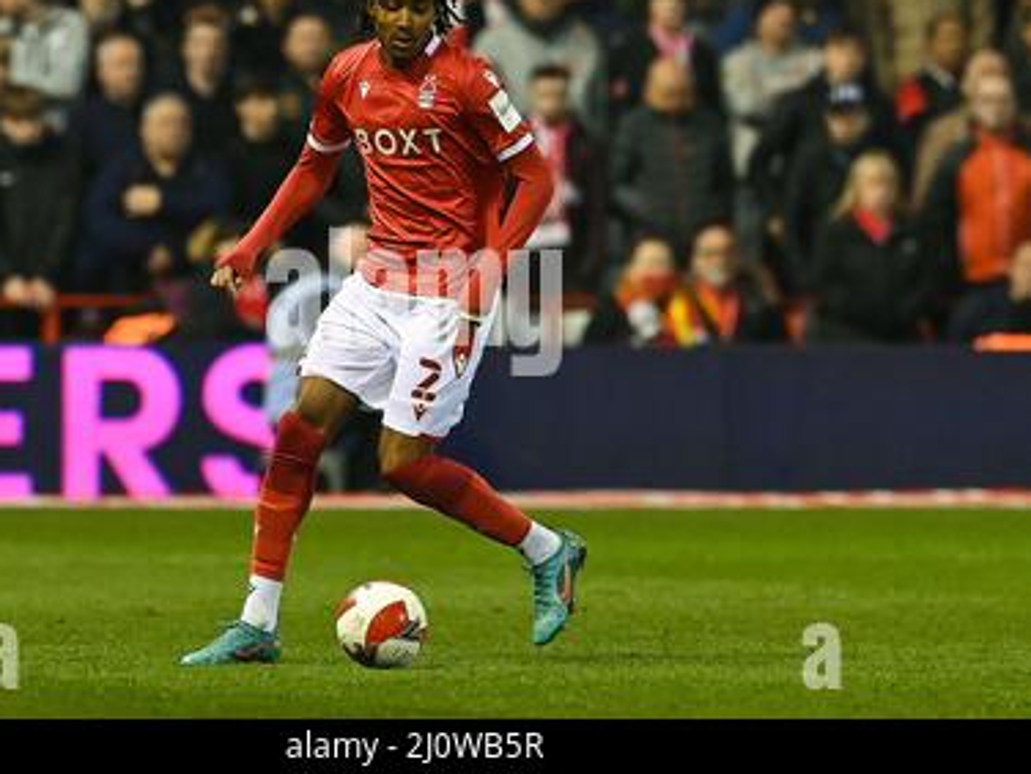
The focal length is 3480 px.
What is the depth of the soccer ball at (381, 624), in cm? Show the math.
Edges: (334, 624), (428, 624)
Actual size ≈ 31.4 cm
Size in pixels = 428 − 334 = 94 px
Distance = focal length × actual size / size in pixels = 3480 × 31.4 / 94 = 1162.5 cm
